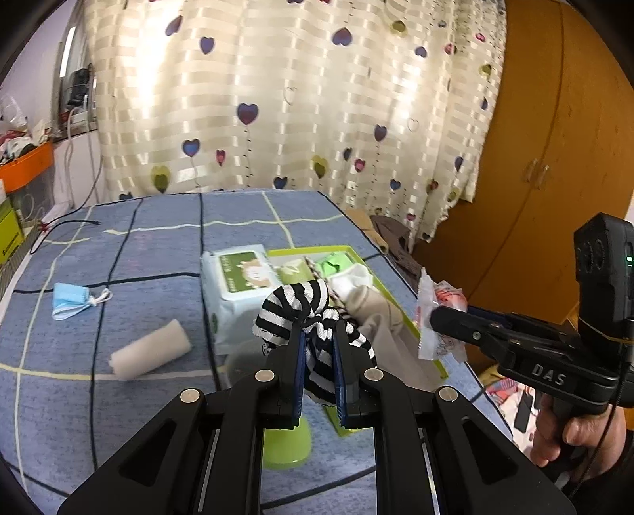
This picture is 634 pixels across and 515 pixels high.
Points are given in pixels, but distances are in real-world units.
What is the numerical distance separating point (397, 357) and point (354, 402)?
0.206 metres

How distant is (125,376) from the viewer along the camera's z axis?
0.178 metres

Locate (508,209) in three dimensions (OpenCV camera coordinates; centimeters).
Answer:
(75.2, -21.9, 70.8)

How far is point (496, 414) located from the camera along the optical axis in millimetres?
233

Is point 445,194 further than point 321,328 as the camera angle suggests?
Yes

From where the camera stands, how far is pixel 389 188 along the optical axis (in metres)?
0.930

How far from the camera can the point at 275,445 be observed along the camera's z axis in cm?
14.8

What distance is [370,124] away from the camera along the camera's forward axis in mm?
713

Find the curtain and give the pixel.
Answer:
(277, 99)

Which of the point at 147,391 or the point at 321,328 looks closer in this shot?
the point at 321,328

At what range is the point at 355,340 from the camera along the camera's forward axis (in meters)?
0.111

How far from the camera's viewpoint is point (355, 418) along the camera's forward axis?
64mm

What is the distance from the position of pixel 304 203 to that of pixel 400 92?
55.4 cm

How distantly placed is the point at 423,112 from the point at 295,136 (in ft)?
1.561

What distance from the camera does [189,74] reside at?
0.377m

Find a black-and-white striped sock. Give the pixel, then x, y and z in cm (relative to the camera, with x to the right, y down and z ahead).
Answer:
(300,309), at (-0.7, 2.3, 12.6)

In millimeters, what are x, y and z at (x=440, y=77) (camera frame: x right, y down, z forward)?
(427, -643, 560)

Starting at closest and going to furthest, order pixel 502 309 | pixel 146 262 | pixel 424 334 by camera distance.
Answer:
pixel 424 334, pixel 146 262, pixel 502 309

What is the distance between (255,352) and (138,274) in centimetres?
25.0
